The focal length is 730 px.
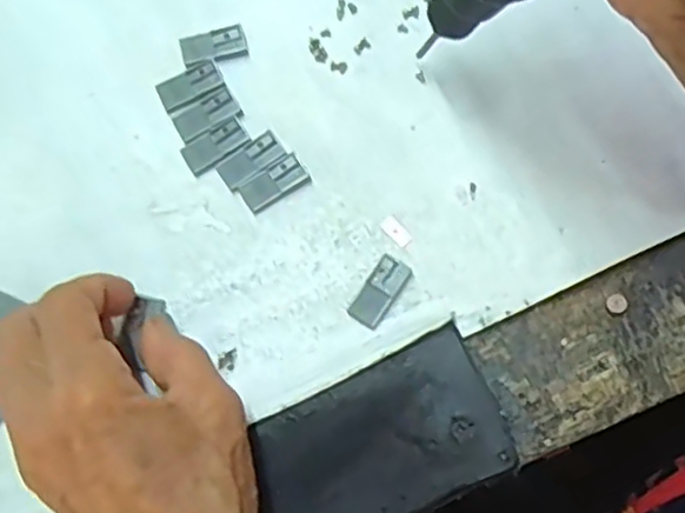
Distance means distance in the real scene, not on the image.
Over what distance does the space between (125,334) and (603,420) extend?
0.184 m

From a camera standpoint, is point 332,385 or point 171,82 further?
point 171,82

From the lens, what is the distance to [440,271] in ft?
0.942

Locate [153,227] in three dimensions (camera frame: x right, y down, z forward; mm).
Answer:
(-77, -12, 297)

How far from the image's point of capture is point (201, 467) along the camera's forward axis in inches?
8.72

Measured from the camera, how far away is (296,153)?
301mm

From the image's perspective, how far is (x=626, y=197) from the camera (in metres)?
0.286

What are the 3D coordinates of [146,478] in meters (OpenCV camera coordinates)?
(-0.057, 0.064, 0.213)

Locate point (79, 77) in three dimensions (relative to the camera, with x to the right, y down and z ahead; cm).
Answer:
(-11.3, -7.7, 31.6)

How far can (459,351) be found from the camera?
270 mm

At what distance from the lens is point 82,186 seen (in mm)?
304

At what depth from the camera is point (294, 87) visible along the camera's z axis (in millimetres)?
309

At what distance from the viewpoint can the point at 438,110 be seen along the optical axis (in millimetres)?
302

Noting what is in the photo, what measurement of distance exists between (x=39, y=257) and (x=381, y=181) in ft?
0.461

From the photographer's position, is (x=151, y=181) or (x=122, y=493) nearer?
(x=122, y=493)

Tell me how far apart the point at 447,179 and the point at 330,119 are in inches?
2.16

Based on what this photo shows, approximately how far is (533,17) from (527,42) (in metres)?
0.012

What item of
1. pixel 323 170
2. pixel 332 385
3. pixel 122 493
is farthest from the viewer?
pixel 323 170

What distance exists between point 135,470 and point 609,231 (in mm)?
191

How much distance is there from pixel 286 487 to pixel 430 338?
74 millimetres

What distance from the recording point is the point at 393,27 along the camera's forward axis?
0.316 m

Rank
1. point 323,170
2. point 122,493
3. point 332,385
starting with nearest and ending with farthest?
point 122,493, point 332,385, point 323,170

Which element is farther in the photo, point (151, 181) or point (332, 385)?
point (151, 181)
